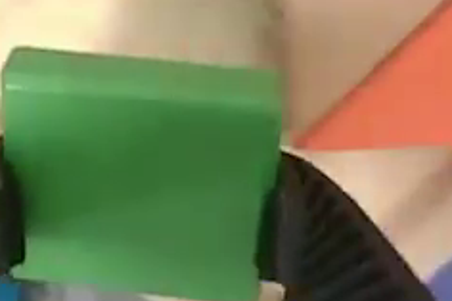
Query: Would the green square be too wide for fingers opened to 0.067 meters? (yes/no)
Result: no
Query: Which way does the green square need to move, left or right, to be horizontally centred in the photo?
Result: right
